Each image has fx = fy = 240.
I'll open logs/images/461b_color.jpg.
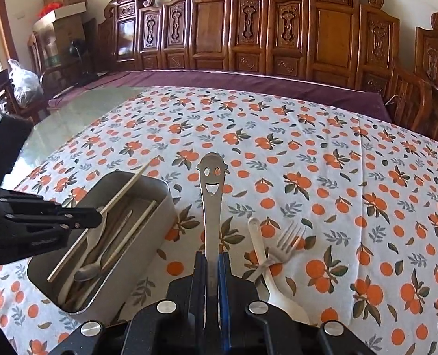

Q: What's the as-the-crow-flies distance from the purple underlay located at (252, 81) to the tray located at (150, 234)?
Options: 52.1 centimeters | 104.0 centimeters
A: 104.0 centimeters
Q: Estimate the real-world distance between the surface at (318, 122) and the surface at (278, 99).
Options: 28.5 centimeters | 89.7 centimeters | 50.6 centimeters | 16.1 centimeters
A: 16.1 centimeters
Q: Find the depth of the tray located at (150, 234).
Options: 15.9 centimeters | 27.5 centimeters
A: 27.5 centimeters
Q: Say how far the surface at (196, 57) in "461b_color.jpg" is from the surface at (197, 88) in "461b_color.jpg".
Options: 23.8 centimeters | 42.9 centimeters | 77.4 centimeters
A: 77.4 centimeters
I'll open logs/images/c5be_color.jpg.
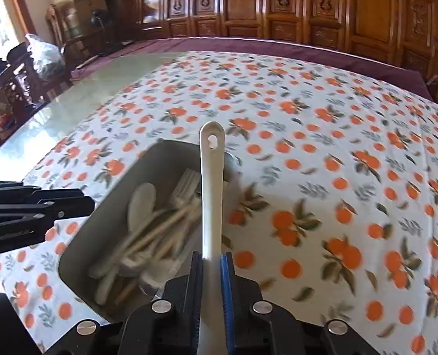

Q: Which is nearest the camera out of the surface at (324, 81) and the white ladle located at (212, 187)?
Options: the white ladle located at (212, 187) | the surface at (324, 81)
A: the white ladle located at (212, 187)
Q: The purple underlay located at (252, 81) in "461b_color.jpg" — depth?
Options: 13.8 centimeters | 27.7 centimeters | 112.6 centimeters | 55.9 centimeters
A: 112.6 centimeters
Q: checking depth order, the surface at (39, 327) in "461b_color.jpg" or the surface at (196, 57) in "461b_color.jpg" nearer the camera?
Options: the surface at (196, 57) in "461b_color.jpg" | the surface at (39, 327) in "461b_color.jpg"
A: the surface at (39, 327) in "461b_color.jpg"
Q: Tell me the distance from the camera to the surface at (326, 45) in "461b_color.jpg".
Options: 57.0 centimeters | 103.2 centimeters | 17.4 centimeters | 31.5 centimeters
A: 103.2 centimeters
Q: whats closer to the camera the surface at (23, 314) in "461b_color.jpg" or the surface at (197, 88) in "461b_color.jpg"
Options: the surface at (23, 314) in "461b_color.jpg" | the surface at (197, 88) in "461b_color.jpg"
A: the surface at (23, 314) in "461b_color.jpg"
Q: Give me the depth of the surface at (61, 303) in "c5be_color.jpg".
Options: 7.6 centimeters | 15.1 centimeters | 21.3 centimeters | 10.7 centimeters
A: 21.3 centimeters
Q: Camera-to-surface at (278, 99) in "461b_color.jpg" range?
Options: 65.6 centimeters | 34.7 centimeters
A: 65.6 centimeters
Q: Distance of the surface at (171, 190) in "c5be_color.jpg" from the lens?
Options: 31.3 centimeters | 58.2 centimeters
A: 31.3 centimeters
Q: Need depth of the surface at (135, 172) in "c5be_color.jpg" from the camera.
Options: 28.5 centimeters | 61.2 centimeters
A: 28.5 centimeters
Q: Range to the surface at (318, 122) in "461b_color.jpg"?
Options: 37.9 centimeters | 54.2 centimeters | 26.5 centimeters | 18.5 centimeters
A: 54.2 centimeters
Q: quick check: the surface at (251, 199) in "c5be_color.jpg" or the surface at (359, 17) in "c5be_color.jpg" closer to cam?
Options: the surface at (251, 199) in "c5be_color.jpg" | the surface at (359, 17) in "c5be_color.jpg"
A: the surface at (251, 199) in "c5be_color.jpg"
